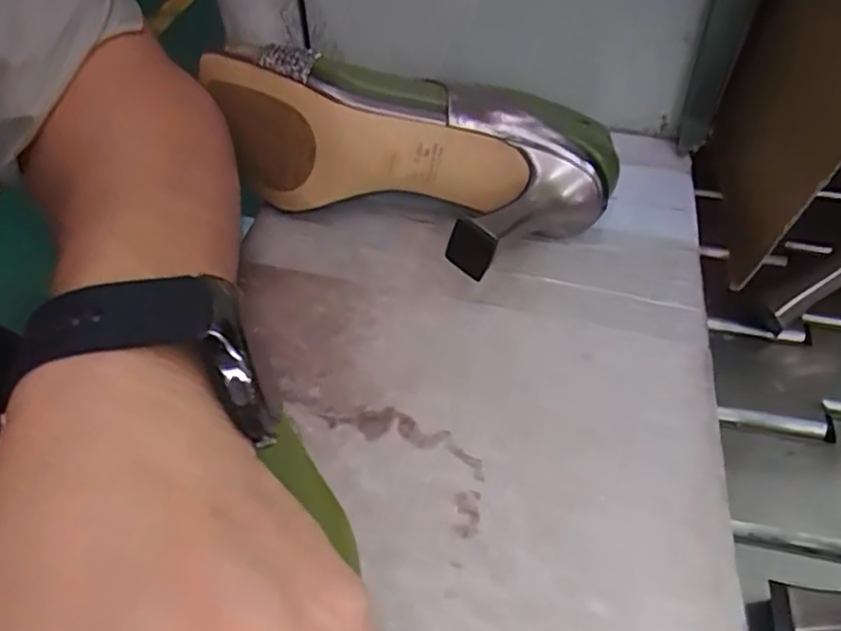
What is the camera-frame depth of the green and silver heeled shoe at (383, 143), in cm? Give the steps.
Edge pixels: (198, 74), (606, 209)
True size across the line of sight ≈ 23.5 cm
Size in the image = √((606 − 198)² + (209 − 74)²) = 430 px
Focal length ≈ 660 px
Depth = focal length × true size ÷ size in the image = 660 × 23.5 ÷ 430 = 36.1 cm
